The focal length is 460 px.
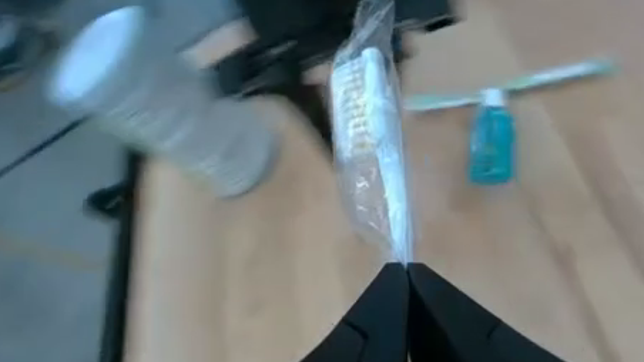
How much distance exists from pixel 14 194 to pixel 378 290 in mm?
3462

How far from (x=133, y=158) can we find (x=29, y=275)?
7.218 feet

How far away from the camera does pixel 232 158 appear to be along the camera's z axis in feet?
1.705

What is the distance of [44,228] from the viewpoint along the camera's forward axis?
102.21 inches

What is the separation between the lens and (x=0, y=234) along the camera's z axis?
285.7cm

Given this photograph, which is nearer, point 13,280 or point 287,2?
point 287,2

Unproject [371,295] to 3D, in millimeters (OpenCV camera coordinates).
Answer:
(9, 22, 85)

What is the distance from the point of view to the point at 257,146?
0.539 metres

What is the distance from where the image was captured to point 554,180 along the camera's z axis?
14.40 inches

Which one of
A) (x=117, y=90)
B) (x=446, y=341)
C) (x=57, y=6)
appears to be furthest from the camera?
(x=57, y=6)

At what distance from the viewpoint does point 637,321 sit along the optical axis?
29.1 cm

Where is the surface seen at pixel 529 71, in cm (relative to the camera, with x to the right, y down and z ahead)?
(19.6, -10.3, 42.4)

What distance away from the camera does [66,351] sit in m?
2.031

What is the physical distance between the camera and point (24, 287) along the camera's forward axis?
2.446m

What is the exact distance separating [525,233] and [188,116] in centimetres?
33.0

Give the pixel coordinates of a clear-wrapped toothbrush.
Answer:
(371, 137)

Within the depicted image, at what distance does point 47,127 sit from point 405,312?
3584mm

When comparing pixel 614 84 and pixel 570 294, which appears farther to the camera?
pixel 614 84
